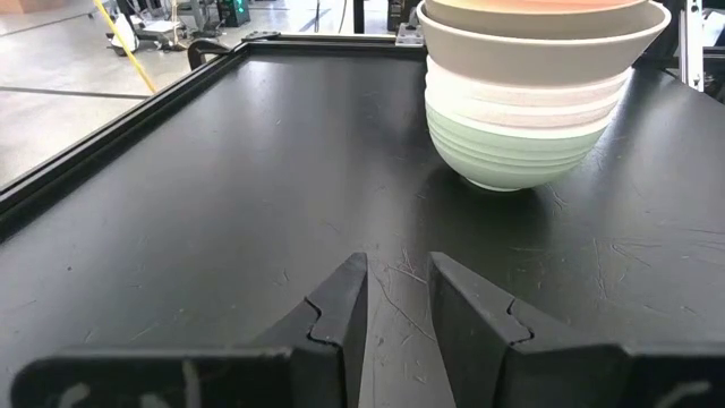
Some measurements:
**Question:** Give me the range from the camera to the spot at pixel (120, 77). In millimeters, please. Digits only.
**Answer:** 3158

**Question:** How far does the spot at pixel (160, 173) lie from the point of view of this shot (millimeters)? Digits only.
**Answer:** 360

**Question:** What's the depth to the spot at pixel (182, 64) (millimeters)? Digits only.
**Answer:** 3421

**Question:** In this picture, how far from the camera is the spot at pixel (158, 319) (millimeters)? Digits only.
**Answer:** 227

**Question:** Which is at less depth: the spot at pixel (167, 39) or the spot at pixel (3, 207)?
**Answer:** spot at pixel (3, 207)

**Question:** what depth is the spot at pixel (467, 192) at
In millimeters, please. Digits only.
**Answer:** 331

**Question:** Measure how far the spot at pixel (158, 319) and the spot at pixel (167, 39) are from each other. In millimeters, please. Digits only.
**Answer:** 4423

